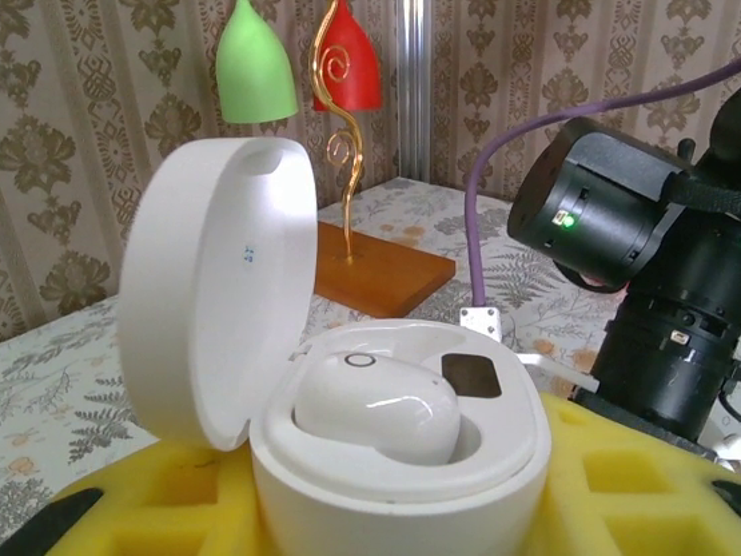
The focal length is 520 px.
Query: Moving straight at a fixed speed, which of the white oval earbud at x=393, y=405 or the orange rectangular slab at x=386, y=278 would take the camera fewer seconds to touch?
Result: The white oval earbud
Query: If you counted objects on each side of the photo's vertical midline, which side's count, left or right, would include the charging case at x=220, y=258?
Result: Left
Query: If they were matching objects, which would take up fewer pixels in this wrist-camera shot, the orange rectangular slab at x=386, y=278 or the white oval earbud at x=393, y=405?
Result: The orange rectangular slab
